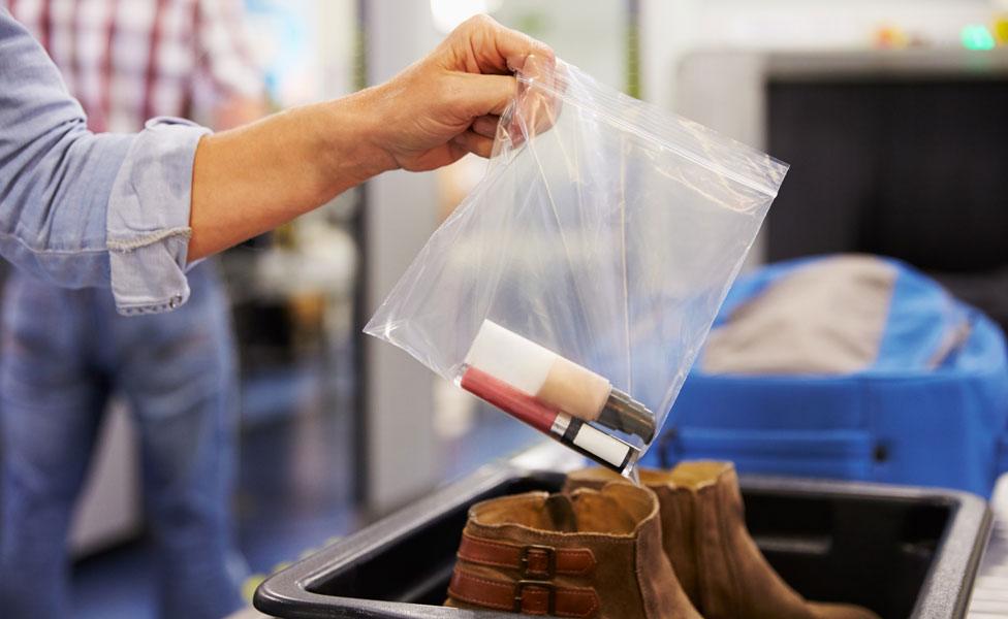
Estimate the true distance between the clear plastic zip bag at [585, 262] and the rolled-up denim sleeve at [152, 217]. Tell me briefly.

Best guess: 25.4 centimeters.

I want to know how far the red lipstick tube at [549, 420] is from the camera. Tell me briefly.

The depth is 90.6 centimeters.

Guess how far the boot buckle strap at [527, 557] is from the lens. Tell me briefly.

It's 92.6 centimeters away.

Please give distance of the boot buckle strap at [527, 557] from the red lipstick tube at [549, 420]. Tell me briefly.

Just about 7.8 centimeters.

